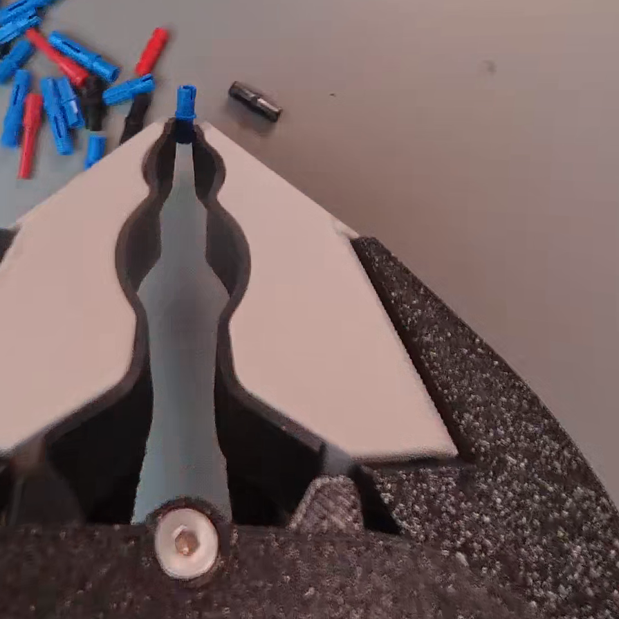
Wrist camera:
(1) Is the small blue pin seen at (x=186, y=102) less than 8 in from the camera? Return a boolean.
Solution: True
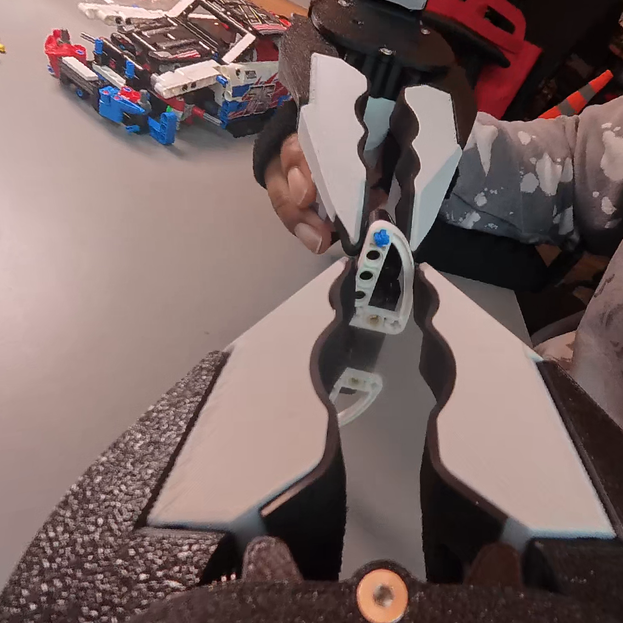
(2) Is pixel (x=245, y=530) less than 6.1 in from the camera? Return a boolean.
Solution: True
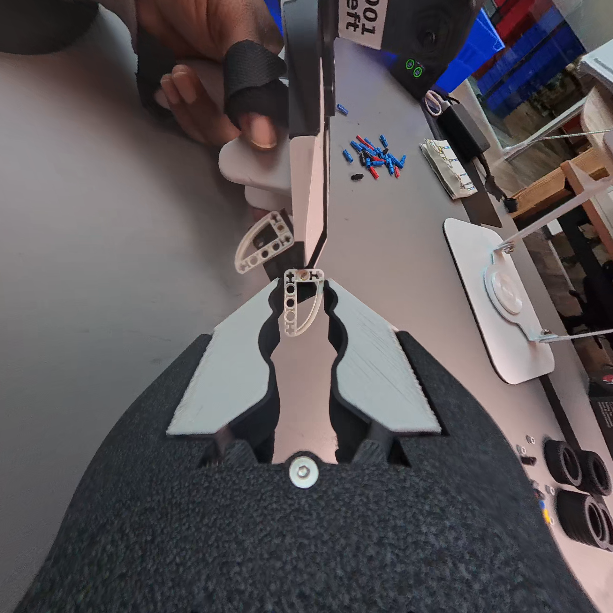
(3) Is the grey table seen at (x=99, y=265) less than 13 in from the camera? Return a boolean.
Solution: True
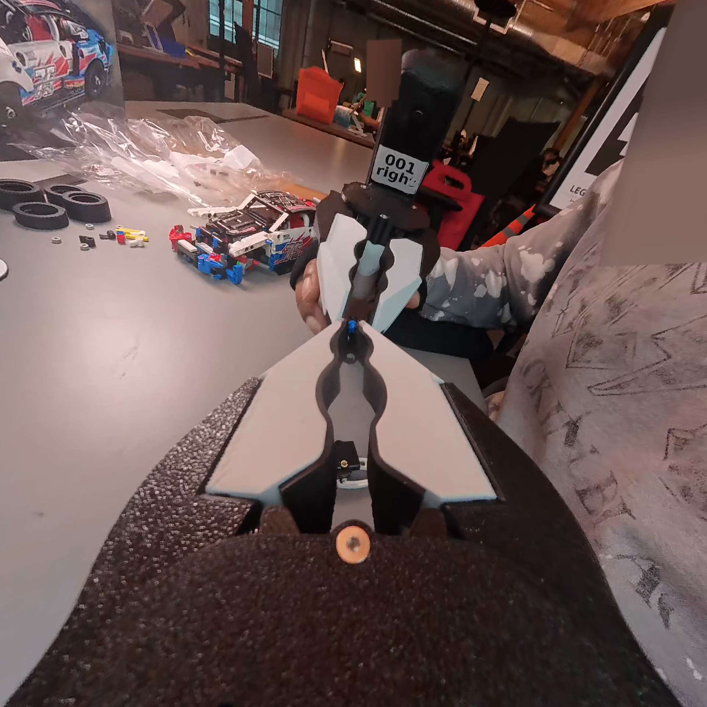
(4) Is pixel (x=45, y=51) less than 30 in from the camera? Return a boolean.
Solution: True
